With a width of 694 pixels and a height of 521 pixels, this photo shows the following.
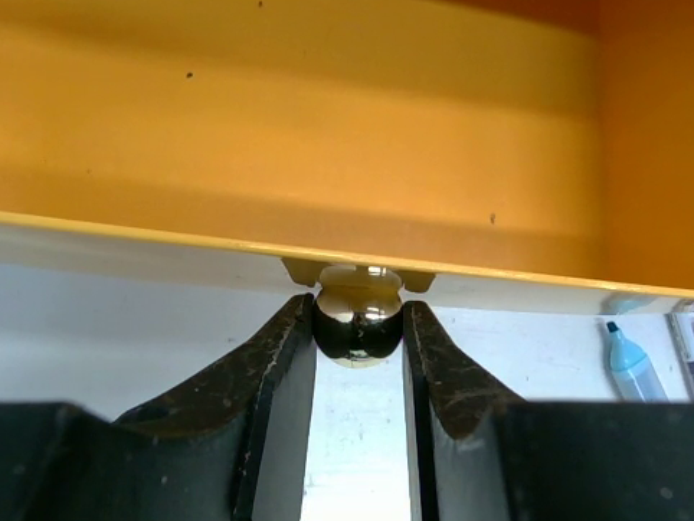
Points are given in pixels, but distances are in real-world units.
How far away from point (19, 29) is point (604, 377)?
1.006ft

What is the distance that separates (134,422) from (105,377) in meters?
0.186

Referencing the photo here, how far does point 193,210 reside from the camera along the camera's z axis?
0.170 meters

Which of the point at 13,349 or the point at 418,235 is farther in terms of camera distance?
the point at 13,349

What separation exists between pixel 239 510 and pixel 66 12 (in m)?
0.156

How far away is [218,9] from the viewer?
0.582 feet

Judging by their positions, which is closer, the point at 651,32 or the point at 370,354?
the point at 370,354

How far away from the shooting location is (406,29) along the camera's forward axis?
190mm

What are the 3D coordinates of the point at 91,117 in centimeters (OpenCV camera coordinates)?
(-7.4, -4.2, 16.7)

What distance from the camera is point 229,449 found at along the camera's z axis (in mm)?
71

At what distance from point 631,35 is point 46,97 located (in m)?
0.193

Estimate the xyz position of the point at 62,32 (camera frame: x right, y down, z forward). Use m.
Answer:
(-0.083, -0.067, 0.167)

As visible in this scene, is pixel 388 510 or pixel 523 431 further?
pixel 388 510

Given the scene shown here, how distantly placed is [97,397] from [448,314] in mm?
165

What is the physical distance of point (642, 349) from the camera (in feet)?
1.005

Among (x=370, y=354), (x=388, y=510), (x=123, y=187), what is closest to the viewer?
(x=370, y=354)

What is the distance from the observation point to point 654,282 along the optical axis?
179 mm

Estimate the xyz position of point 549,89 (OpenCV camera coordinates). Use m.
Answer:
(0.074, -0.063, 0.201)

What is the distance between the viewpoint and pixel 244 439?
7.8cm

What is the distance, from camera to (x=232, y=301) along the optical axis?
10.22 inches

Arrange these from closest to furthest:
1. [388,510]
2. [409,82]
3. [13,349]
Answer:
[409,82] → [13,349] → [388,510]

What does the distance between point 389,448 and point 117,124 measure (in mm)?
187

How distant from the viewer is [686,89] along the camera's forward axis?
172mm
